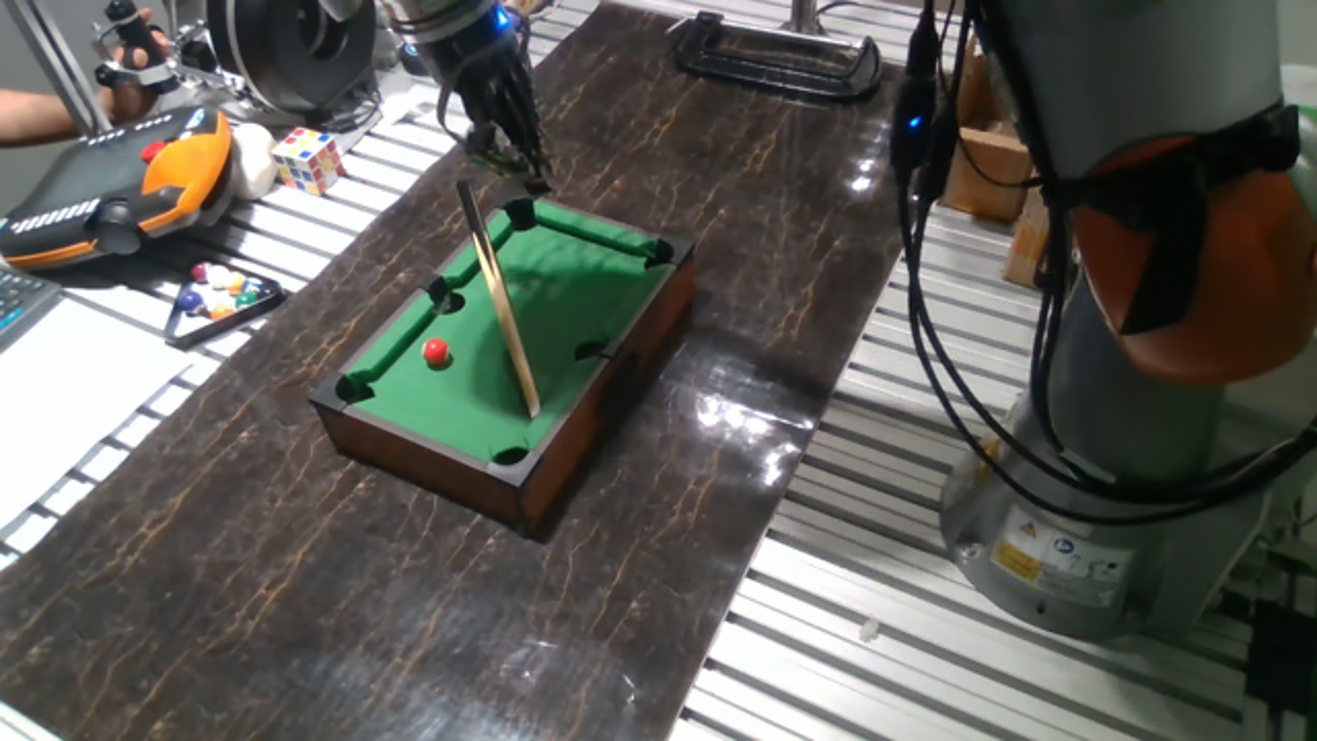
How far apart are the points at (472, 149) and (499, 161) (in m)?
0.03
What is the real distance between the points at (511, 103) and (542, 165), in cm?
8.2
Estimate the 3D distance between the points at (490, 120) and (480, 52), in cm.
5.6
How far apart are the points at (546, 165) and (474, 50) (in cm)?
14.6
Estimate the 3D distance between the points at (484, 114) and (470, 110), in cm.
1.3
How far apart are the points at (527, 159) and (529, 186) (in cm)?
3.2
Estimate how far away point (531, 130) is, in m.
0.81
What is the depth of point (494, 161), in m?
0.77
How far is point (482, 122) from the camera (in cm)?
74.7
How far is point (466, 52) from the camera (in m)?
0.71
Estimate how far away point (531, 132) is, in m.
0.81
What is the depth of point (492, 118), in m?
0.75
